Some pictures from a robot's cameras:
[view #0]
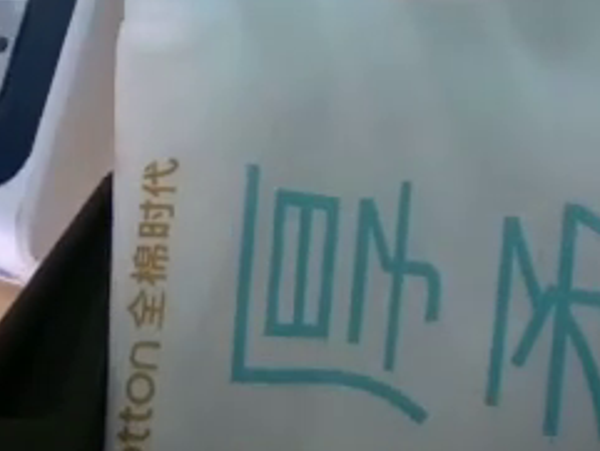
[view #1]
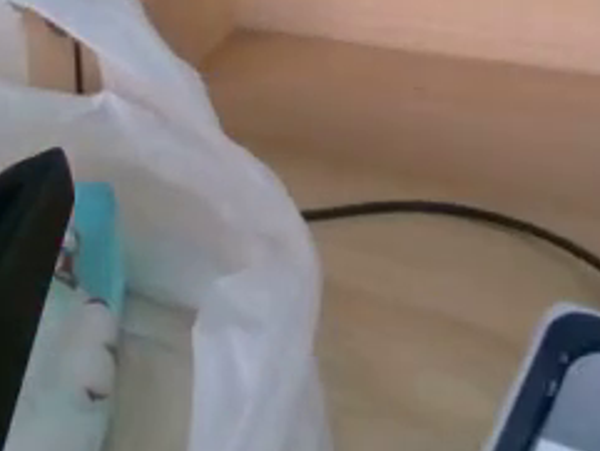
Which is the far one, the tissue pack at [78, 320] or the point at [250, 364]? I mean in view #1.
tissue pack at [78, 320]

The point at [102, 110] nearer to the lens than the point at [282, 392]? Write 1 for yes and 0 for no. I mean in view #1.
0

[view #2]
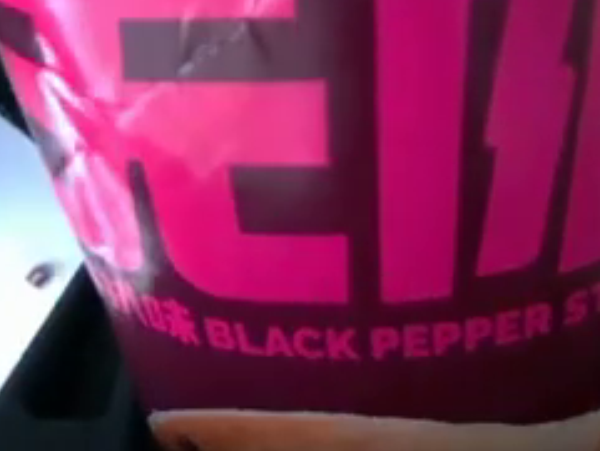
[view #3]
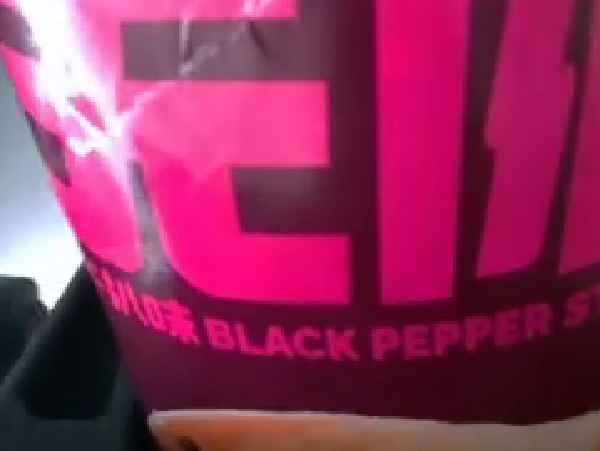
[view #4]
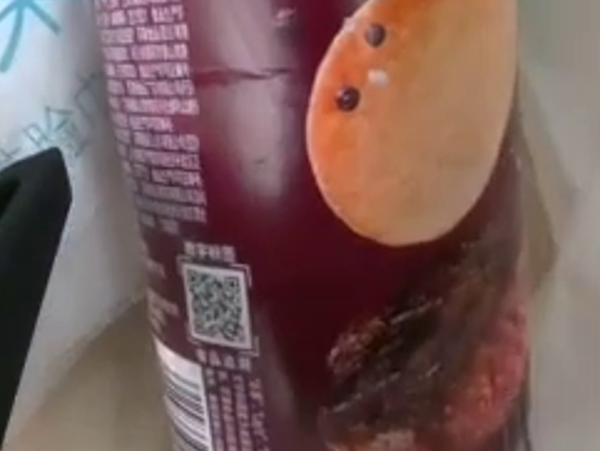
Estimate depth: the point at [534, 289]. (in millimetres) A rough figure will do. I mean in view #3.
61

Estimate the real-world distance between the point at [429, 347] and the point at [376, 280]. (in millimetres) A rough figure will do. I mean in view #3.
8

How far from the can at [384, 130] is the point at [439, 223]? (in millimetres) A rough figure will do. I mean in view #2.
8

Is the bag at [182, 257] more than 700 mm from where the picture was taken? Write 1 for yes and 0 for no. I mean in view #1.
0

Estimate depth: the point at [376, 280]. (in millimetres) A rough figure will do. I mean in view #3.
60

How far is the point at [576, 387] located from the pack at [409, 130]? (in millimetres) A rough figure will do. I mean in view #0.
33

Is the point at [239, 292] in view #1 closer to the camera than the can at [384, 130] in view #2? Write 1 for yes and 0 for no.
0

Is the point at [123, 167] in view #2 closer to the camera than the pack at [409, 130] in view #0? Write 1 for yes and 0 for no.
1

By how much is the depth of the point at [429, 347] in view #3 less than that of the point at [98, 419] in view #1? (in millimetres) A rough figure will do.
258

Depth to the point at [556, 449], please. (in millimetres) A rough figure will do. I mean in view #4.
201

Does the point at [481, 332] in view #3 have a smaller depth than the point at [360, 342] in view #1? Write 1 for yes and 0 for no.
1

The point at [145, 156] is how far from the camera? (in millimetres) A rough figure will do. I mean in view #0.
90

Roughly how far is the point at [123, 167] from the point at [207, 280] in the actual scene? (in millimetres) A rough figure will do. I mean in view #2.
11

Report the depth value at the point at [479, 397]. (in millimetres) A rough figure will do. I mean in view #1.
334

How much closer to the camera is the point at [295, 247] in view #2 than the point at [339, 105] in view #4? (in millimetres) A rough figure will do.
42

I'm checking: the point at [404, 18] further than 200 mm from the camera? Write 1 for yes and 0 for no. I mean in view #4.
0

